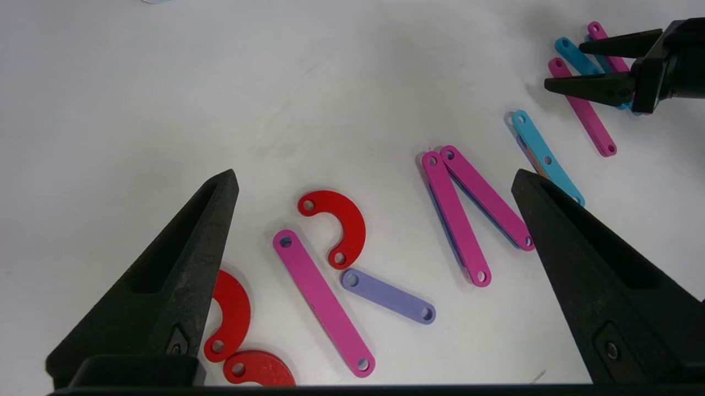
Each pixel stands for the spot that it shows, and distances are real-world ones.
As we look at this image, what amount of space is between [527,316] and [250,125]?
303 mm

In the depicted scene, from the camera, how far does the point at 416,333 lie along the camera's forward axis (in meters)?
0.298

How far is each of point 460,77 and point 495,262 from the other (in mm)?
190

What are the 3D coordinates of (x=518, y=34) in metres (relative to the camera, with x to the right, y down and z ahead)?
(0.193, -0.183, 0.401)

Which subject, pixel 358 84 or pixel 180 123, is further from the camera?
pixel 358 84

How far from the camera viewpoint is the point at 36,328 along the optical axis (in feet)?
0.771

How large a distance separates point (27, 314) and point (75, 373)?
0.246 metres

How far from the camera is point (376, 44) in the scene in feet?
1.152

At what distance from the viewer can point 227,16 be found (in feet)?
1.046

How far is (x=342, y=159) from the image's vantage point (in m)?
0.315

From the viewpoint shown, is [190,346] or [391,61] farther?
[391,61]

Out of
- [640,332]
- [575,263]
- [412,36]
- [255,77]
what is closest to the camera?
[640,332]

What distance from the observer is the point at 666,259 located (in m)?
0.380

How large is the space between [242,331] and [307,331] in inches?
1.94

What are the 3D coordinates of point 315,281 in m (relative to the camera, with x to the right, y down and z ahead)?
(-0.026, 0.067, 0.276)

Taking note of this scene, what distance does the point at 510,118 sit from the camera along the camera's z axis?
36.3 cm

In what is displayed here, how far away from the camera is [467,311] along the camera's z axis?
0.313m

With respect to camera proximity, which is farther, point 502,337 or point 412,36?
point 412,36

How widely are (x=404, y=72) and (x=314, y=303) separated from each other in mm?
235

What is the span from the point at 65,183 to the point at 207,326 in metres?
0.148

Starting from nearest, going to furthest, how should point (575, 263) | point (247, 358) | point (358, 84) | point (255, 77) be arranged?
point (575, 263) → point (247, 358) → point (255, 77) → point (358, 84)

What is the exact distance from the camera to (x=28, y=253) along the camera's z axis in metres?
0.243

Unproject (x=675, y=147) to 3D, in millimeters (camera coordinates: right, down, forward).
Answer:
(392, -57, 422)
